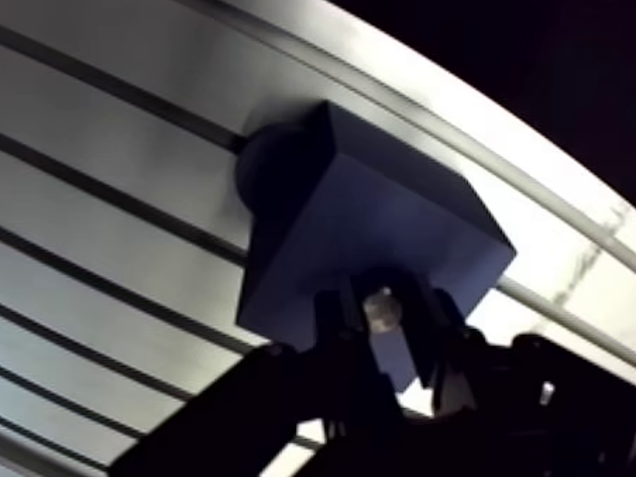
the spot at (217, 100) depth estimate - 226 mm
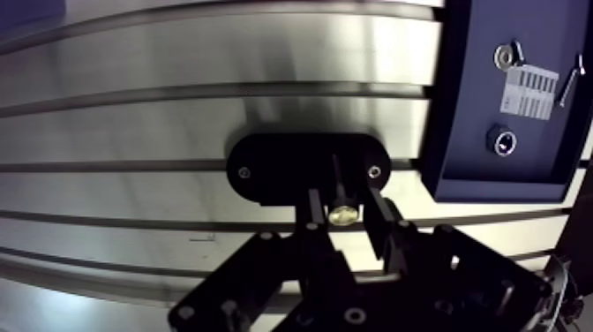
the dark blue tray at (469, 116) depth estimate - 194 mm
